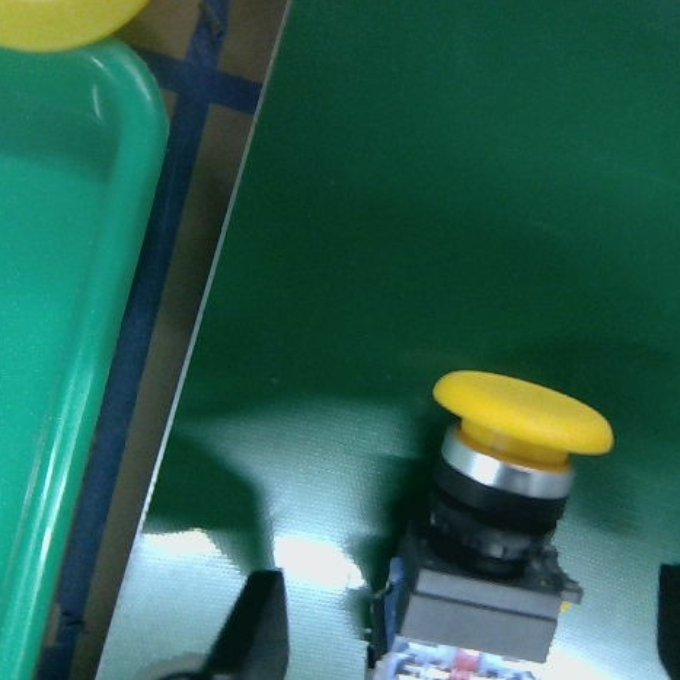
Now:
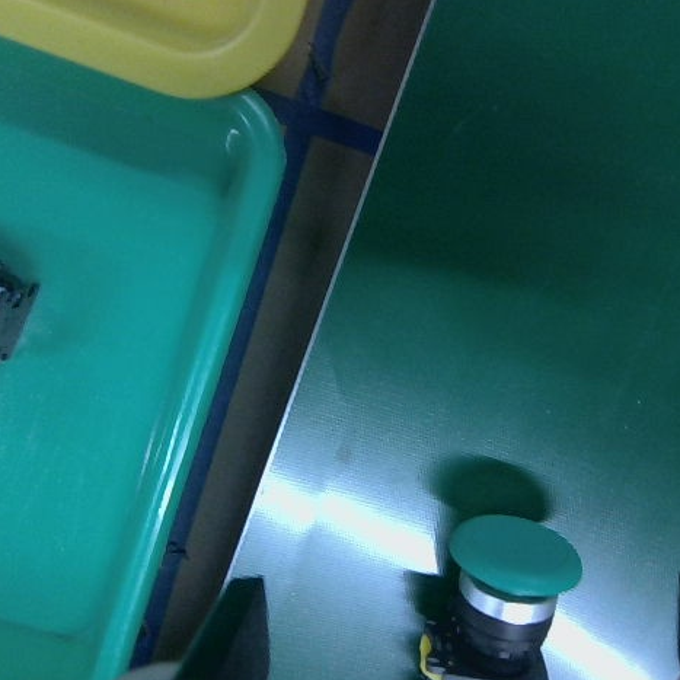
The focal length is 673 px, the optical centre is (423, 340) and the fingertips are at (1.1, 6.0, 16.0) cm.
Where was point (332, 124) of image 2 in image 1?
[231, 88]
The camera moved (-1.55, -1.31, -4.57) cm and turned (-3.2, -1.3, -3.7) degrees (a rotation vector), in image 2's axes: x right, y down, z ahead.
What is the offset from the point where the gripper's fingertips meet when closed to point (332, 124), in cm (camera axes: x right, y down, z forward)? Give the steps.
Match in image 1: (231, 88)
Lens distortion: small
Corrected for the turn = (231, 88) rotated by (3.2, 1.3, 3.7) degrees = (261, 34)
Parallax in y = 34 - 124 = -90 px
Pixels from centre = 34 - 340 = -306 px
Depth = (focal length * move down - pixels from centre * move ahead) / parallax = (673 * (-1.31) - (-306) * (-4.57)) / (-90) = (-881.63 - 1398.42) / (-90) = -2280.05 / (-90) = 25.3 cm
Right of the camera = (x - centre x) * depth / focal length = (332 - 423) * 25.3 / 673 = -3.4 cm
Down from the camera = (y - centre y) * depth / focal length = (124 - 340) * 25.3 / 673 = -8.1 cm
From the fingertips = (right, down, depth) - fingertips = (-3.4, -8.1, 25.3) - (1.1, 6.0, 16.0) = (-4.5, -14.1, 9.3) cm
If I closed now, would that point be between the fingertips? no
